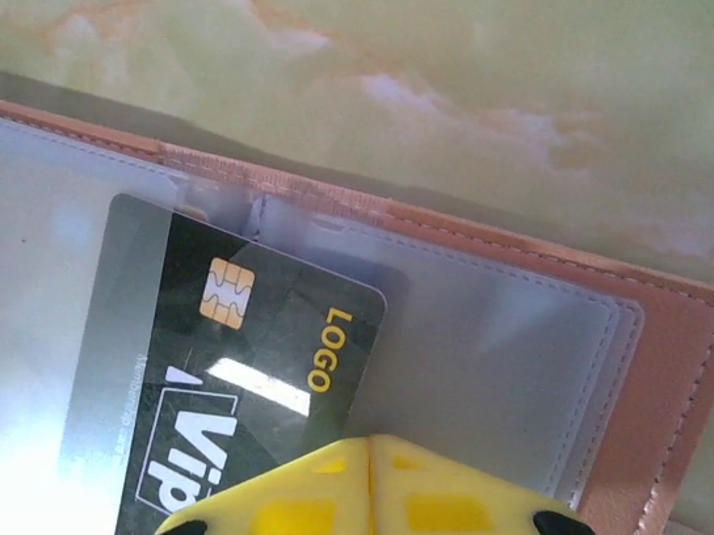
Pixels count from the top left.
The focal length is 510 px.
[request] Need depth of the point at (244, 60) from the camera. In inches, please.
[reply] Looks like 3.7 in.
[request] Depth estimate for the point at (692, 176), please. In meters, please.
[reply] Approximately 0.080 m.
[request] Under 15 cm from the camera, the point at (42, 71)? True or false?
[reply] True.
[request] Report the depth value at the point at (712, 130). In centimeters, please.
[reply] The point at (712, 130) sits about 7.9 cm away.
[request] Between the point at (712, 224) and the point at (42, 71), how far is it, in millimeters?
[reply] It comes to 130 mm.
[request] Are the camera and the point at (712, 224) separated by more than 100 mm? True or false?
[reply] False.
